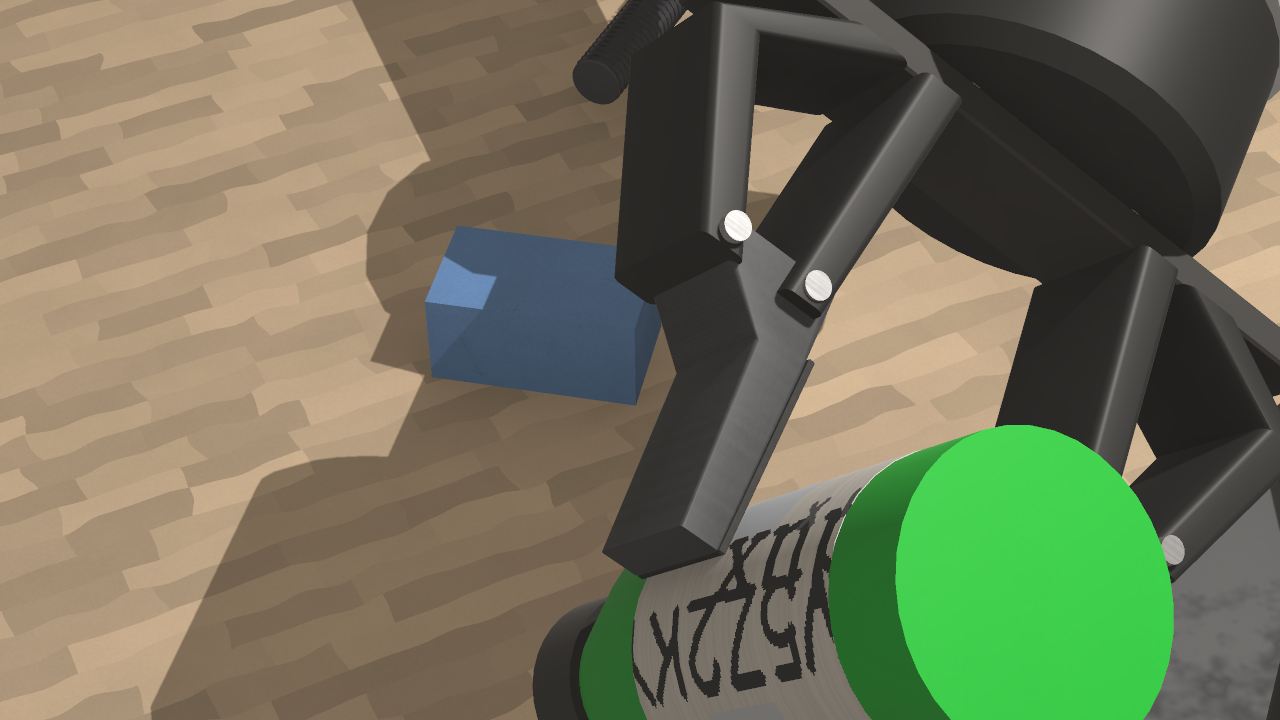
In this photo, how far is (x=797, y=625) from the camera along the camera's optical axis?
1.069ft

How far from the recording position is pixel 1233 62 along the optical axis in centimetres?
39.0

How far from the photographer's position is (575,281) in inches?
25.87

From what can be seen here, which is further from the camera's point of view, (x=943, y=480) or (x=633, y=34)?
(x=633, y=34)

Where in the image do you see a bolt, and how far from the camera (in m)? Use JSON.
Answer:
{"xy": [619, 43], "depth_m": 0.744}

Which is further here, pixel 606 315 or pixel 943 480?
pixel 606 315

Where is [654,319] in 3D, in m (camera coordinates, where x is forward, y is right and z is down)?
(0.671, 0.004, -0.011)

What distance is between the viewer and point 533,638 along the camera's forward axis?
23.69 inches

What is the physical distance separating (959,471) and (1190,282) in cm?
10.1

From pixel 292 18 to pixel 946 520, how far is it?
51.8cm

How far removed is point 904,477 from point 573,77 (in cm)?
43.9

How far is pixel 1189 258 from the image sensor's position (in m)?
0.40

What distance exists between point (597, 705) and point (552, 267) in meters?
0.29

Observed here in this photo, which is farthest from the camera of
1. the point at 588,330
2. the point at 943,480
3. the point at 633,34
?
the point at 633,34

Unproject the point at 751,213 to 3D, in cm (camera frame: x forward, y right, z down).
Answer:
(71.9, 3.2, -4.2)

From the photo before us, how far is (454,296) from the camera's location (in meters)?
0.65

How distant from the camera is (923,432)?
25.66 inches

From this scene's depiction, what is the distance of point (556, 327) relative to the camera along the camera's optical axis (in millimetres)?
648
